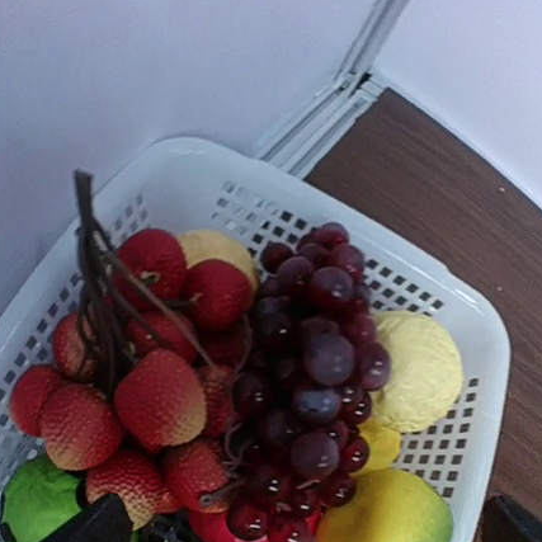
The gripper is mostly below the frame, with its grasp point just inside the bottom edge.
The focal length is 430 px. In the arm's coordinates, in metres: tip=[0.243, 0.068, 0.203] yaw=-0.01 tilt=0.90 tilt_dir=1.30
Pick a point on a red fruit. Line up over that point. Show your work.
Red fruit: pixel (159, 401)
Spot straight below the gripper: (240, 507)
Error right in the picture: about -0.037 m
Error up in the picture: about 0.039 m
Picture right, in the arm's axes = (cos(yaw), sin(yaw)) = (cos(-0.01), sin(-0.01)) = (1.000, -0.010)
Picture up, in the arm's axes = (-sin(yaw), cos(yaw)) = (0.010, 1.000)
Move = error right * picture right + error up * picture up = -0.037 * (1.000, -0.010) + 0.039 * (0.010, 1.000) = (-0.037, 0.039) m
New position = tip + move = (0.243, 0.068) + (-0.037, 0.039) = (0.206, 0.107) m
Distance to move = sqrt((-0.037)^2 + 0.039^2) = 0.054 m
Lined up already (within 0.02 m)? 0.054 >= 0.02, so no
